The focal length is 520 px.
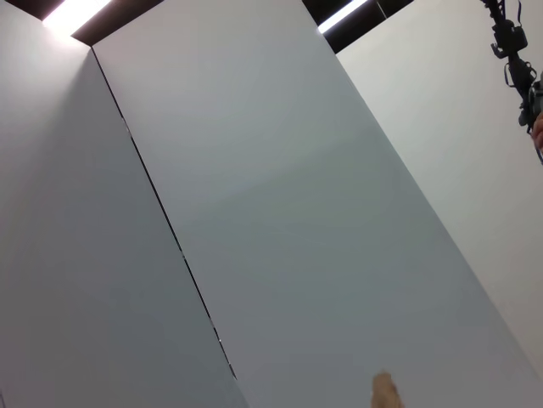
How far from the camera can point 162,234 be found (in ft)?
3.058

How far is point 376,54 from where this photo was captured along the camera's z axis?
3.480 metres

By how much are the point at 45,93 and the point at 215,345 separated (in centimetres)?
50.7

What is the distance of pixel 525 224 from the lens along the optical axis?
111.33 inches

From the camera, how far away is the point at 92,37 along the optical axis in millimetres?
3685

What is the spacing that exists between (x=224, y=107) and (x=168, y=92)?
132mm

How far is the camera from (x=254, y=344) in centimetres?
87.1

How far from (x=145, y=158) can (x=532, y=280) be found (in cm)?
244.3

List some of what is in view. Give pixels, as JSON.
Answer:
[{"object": "tan scrap", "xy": [383, 393]}]

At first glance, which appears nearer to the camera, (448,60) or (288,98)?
(288,98)

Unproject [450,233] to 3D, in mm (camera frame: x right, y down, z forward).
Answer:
(1069, 156, 3007)

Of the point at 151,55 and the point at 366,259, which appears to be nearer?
the point at 366,259

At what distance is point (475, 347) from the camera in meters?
0.760

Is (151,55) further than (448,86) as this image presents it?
No

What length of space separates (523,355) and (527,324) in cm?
225.8

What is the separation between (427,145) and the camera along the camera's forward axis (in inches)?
125.22

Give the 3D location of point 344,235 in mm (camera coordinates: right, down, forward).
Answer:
(129, 49, 853)

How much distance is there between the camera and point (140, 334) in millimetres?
730
